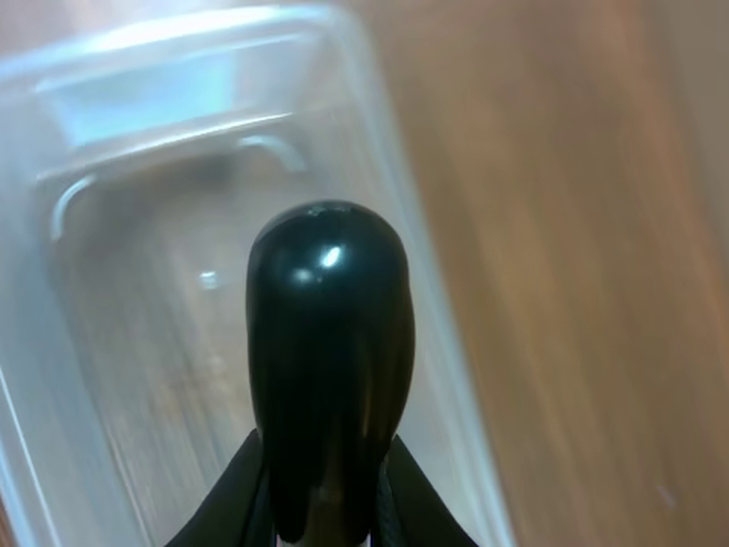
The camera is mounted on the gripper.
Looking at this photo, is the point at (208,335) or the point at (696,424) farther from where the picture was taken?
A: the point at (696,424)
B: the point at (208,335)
A
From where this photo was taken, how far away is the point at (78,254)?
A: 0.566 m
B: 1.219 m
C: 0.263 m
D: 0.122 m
C
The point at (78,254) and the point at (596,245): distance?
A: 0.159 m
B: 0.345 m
B
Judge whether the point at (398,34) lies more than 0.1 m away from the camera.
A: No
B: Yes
B
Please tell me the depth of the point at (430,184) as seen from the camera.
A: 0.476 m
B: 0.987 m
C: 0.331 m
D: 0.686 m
C
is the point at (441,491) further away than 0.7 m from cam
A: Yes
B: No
B
